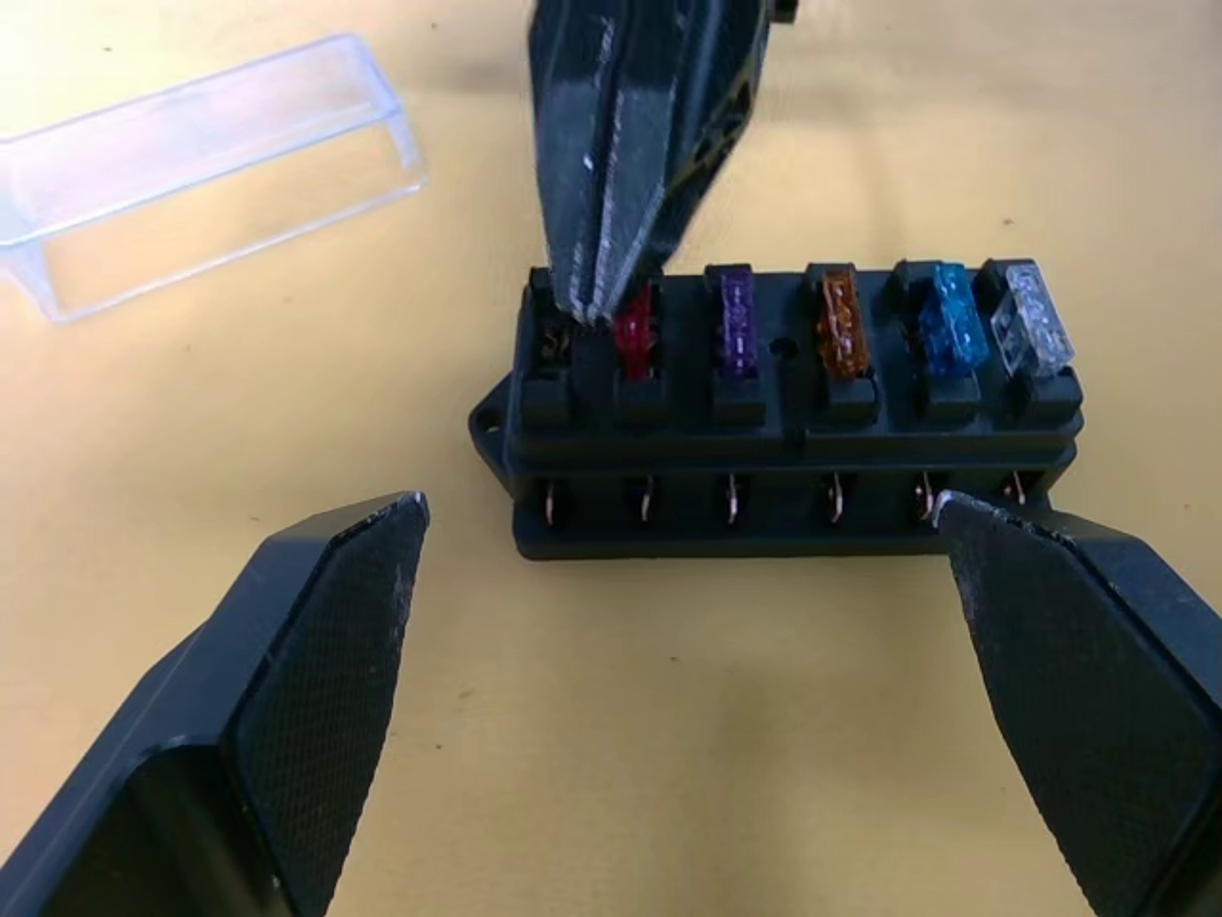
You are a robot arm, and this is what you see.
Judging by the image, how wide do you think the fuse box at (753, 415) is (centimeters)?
Roughly 5 centimeters
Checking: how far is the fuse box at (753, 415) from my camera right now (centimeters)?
Roughly 12 centimeters
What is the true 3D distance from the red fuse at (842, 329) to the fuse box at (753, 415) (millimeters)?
Roughly 21 millimeters
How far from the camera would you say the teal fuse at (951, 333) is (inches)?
Roughly 5 inches
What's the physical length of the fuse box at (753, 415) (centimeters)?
Roughly 10 centimeters
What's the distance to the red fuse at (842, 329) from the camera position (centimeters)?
Roughly 12 centimeters
